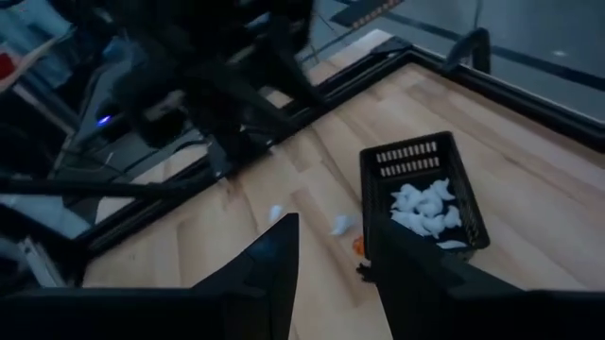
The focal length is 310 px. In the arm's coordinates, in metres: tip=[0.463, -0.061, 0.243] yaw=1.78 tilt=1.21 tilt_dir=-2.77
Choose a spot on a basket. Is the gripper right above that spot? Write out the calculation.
Basket: pixel (419, 161)
Spot straight below the gripper: below the picture
Offset right in the picture ≈ 0.057 m
Offset up in the picture ≈ 0.231 m
Picture right, in the arm's axes = (cos(yaw), sin(yaw)) = (cos(1.78), sin(1.78)) = (-0.208, 0.978)
Picture up, in the arm's axes = (-sin(yaw), cos(yaw)) = (-0.978, -0.208)
Move = offset right × picture right + offset up × picture up = 0.057 × (-0.208, 0.978) + 0.231 × (-0.978, -0.208) = (-0.238, 0.008) m
Target = tip + move = (0.463, -0.061) + (-0.238, 0.008) = (0.225, -0.053) m
Length of the move = √((-0.238)² + 0.008²) = 0.238 m
Lined up (within 0.02 m)? 0.238 ≥ 0.02, so no
